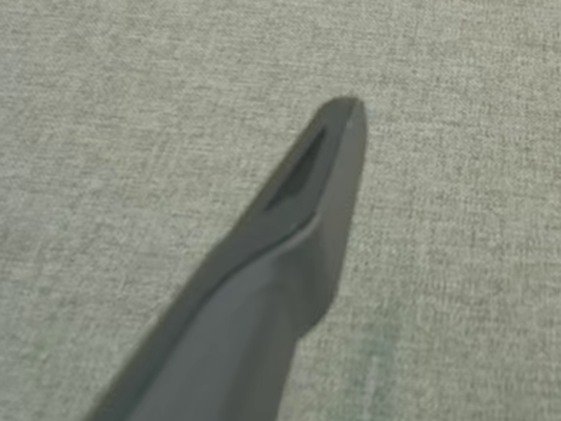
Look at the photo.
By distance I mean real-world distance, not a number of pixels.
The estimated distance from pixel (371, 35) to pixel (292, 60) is 2.2 cm.
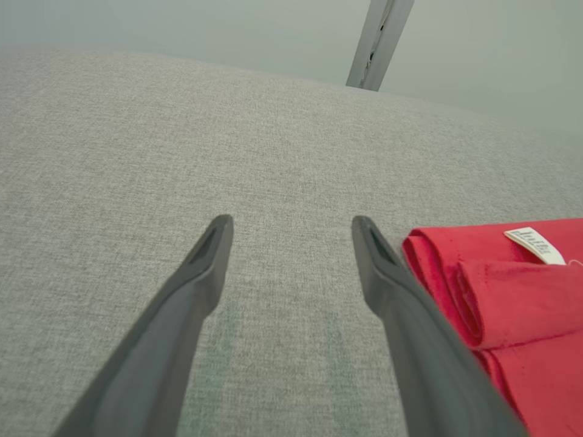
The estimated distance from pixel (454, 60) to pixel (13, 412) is 78.4 cm.
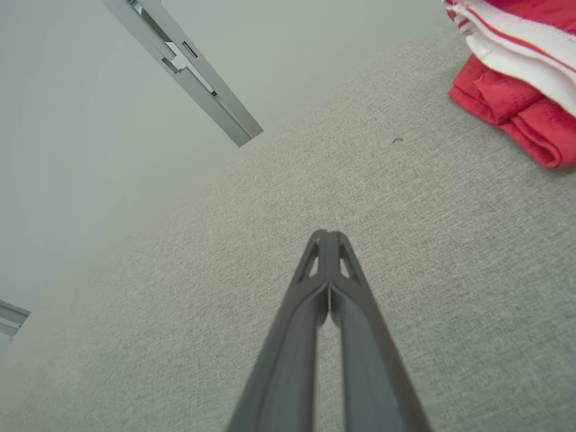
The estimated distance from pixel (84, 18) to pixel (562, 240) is 78.5 cm.
